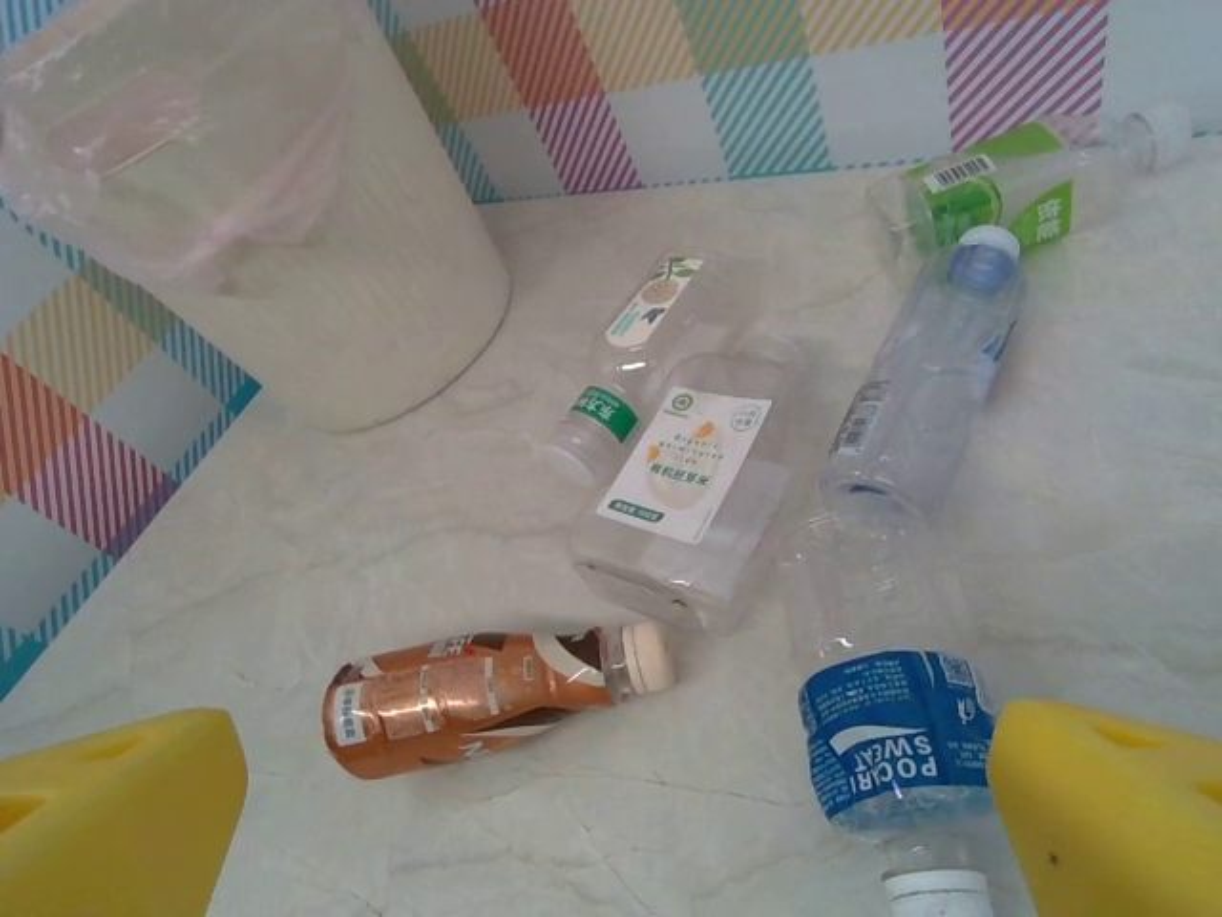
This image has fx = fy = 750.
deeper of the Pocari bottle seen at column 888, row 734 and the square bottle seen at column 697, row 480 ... square bottle
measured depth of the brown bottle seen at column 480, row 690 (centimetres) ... 33.9
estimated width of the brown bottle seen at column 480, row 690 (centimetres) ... 5.2
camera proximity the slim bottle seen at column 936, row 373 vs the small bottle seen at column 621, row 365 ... slim bottle
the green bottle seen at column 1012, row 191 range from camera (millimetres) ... 399
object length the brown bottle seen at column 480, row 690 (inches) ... 6.4
